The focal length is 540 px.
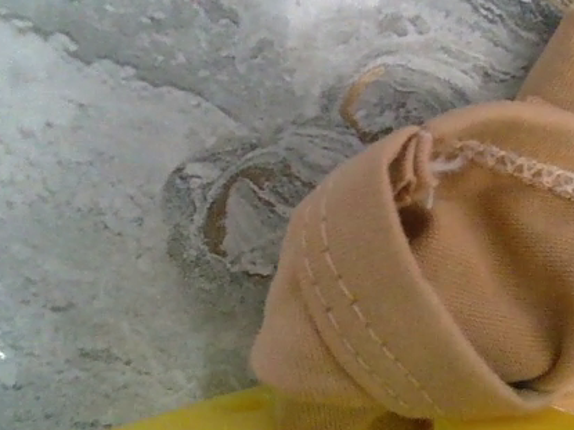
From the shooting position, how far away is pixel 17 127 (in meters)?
0.066

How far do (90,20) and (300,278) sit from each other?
3.8 cm

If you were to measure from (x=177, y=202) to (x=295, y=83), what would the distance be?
0.021m

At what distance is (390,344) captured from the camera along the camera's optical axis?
6.3cm

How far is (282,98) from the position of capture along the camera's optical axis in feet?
0.228

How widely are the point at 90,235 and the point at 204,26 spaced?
2.9 cm

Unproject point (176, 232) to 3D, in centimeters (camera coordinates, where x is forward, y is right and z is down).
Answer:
(7.3, -1.4, 0.2)

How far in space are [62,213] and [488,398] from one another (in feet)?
0.184

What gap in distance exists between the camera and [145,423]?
0.075 meters

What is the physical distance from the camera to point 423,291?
61 millimetres

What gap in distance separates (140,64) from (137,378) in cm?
4.2

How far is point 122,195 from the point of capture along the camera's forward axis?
0.229 feet

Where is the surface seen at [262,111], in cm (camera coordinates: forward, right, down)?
(7.0, -0.3, -1.3)

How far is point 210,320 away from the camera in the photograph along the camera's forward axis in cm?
7.7

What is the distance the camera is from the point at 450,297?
0.068 m

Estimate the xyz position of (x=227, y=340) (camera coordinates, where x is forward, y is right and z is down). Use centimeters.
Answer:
(7.8, -0.8, 1.8)

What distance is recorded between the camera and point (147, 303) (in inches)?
2.94

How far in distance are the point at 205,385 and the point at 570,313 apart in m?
0.051
